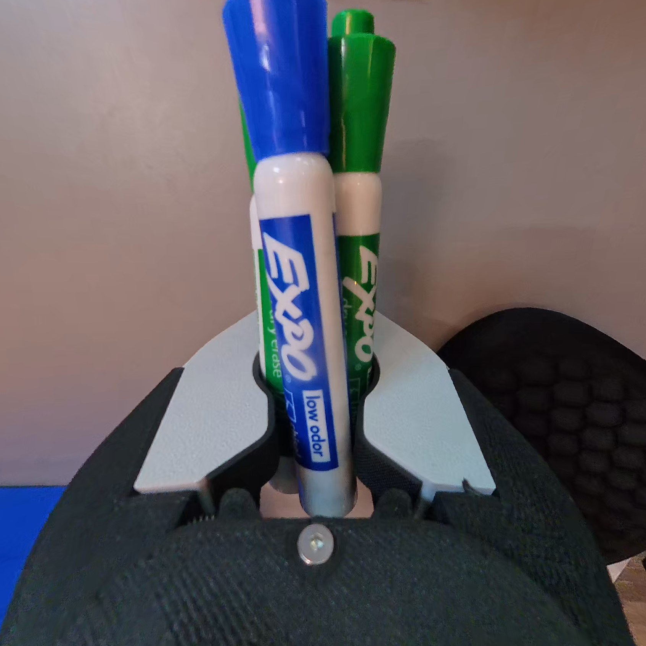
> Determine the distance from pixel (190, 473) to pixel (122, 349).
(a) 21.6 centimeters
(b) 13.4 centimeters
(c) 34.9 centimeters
(b) 13.4 centimeters
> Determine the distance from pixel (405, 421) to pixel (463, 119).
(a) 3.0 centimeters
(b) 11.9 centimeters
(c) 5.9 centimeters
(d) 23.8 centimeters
(b) 11.9 centimeters
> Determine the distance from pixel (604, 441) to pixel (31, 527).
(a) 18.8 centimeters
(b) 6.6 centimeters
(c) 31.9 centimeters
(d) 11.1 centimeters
(c) 31.9 centimeters
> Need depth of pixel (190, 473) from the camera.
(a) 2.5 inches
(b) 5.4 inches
(a) 2.5 inches
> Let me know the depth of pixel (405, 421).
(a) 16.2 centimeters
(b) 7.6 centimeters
(b) 7.6 centimeters
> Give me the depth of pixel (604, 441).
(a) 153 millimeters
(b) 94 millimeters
(a) 153 millimeters
